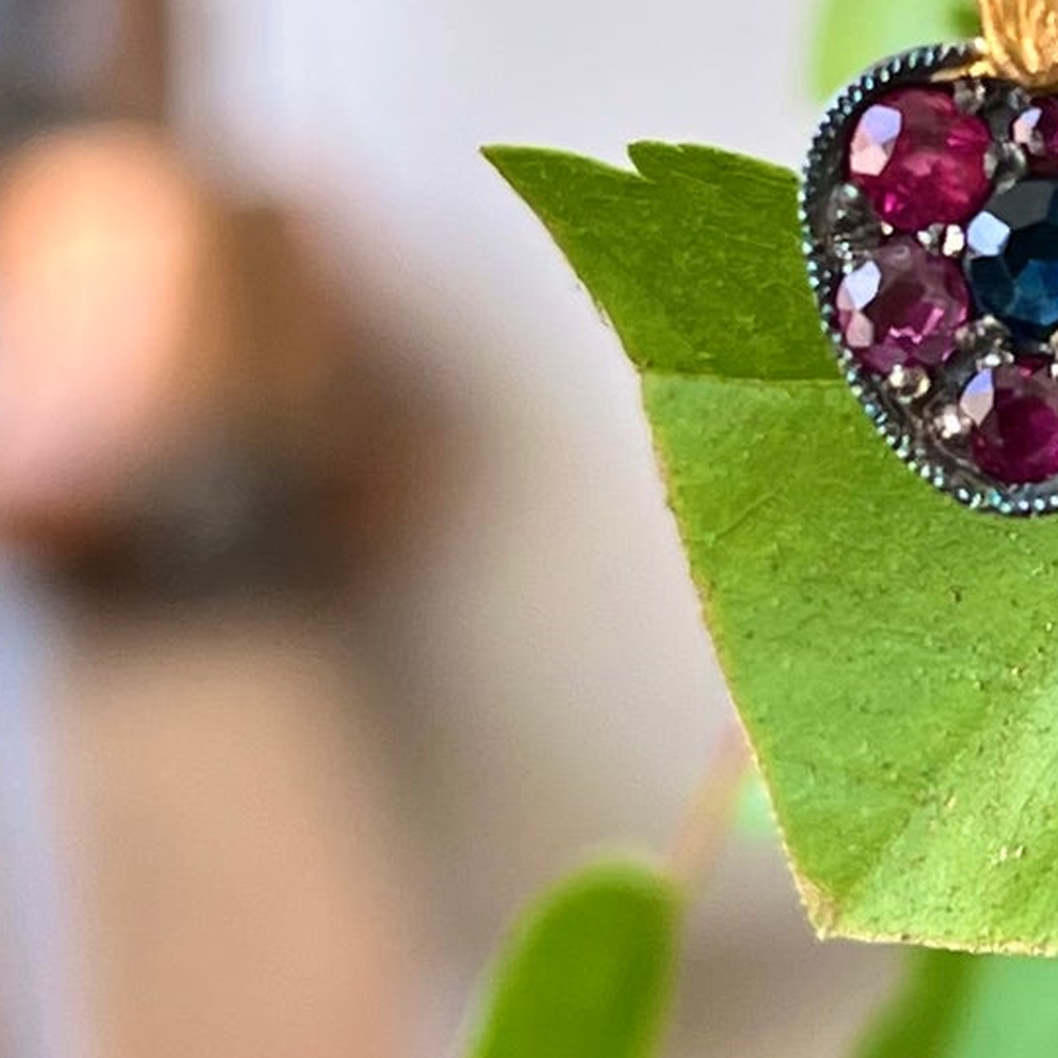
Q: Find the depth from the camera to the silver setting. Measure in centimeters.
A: around 14.4cm
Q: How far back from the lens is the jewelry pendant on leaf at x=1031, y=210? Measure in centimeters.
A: around 14.5cm
